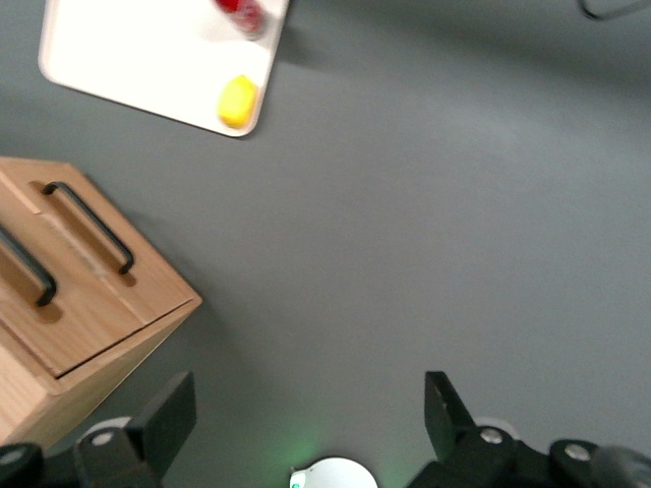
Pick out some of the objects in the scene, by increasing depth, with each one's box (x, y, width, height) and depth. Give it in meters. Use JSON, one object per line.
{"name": "wooden drawer box", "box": [0, 158, 200, 288], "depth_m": 0.487}
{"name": "yellow block", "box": [218, 75, 40, 54], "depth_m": 0.607}
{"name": "white tray", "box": [39, 0, 250, 137], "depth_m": 0.641}

